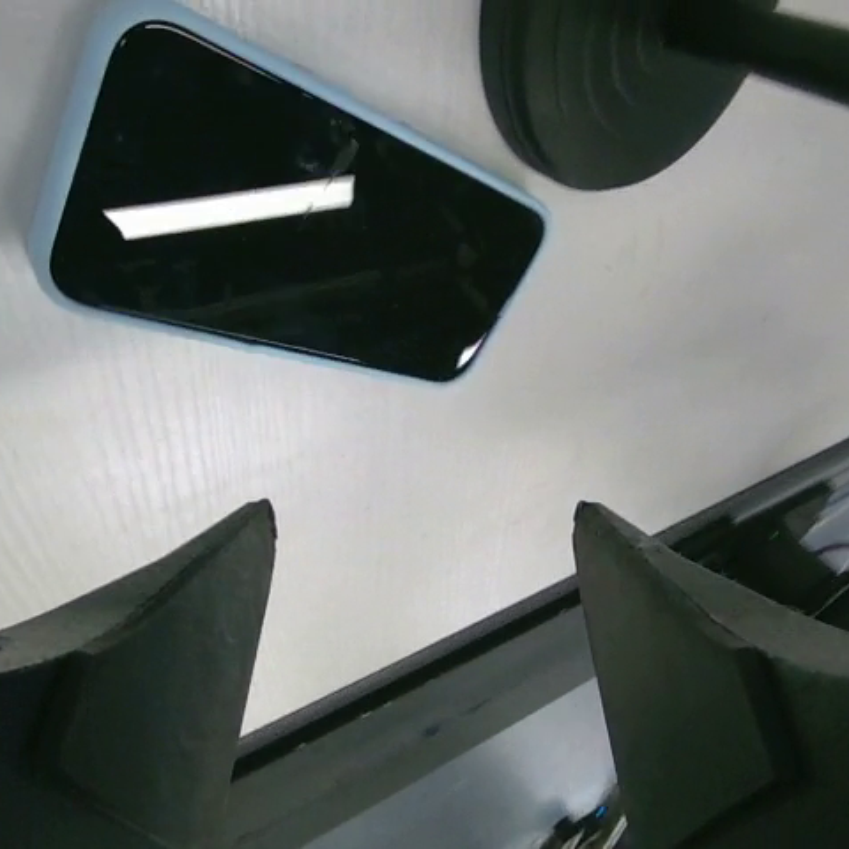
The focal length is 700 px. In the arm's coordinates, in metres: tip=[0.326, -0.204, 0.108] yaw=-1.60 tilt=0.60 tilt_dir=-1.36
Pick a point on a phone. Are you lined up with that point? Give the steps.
Phone: pixel (232, 202)
Going straight down, the gripper lands at: (261, 324)
Gap right in the image ≈ -0.001 m
Gap up in the image ≈ 0.038 m
Image right, in the arm's axes = (cos(yaw), sin(yaw)) = (cos(-1.60), sin(-1.60)) = (-0.029, -1.000)
Image up, in the arm's axes = (-sin(yaw), cos(yaw)) = (1.000, -0.029)
Move = gap right * image right + gap up * image up = -0.001 * (-0.029, -1.000) + 0.038 * (1.000, -0.029) = (0.038, 0.000) m
New position = tip + move = (0.326, -0.204) + (0.038, 0.000) = (0.364, -0.204) m
Distance to move = sqrt(0.038^2 + 0.000^2) = 0.038 m
Lined up (within 0.02 m)? 0.038 >= 0.02, so no
